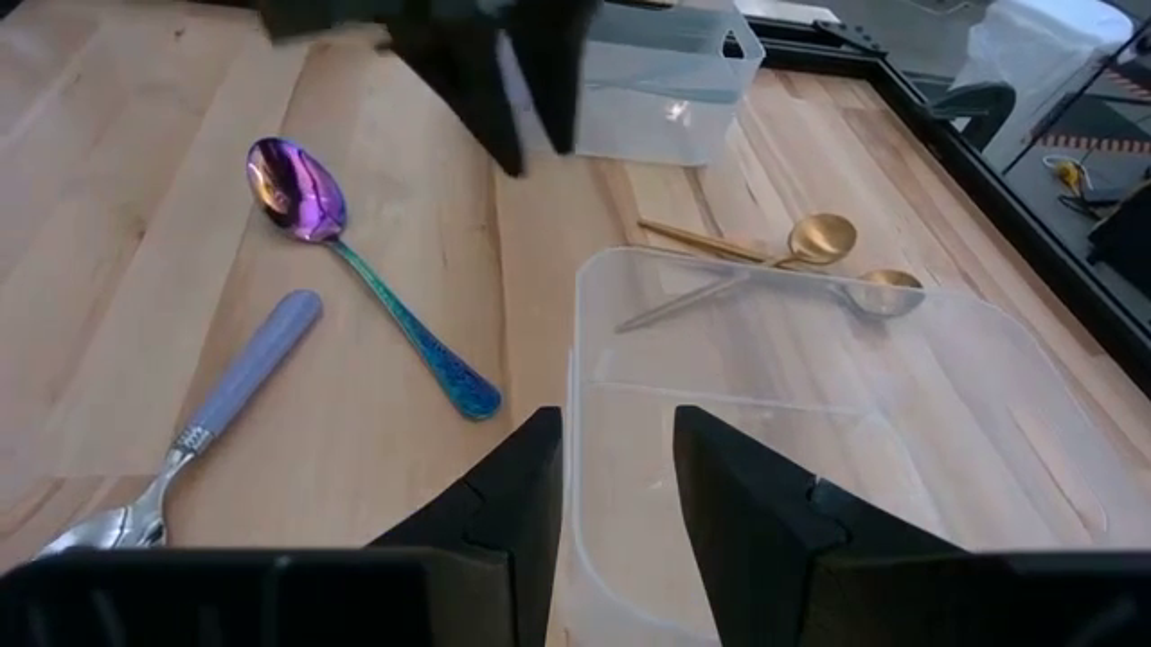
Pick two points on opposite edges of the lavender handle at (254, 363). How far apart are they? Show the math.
Actual span ≈ 9.0 cm
Edge pixels: (184, 450), (311, 293)
Span in pixels = √((311 − 184)² + (450 − 293)²) = 202 px
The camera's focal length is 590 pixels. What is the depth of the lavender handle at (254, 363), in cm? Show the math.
Distance from the camera = focal length × actual span ÷ span in pixels = 590 × 9.0 ÷ 202 = 26.3 cm
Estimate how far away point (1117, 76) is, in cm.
319.1
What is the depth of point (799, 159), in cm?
46.4
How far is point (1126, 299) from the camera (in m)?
0.381
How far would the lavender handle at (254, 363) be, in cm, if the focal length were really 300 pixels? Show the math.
Distance from the camera = focal length × actual span ÷ span in pixels = 300 × 9.0 ÷ 202 = 13.4 cm
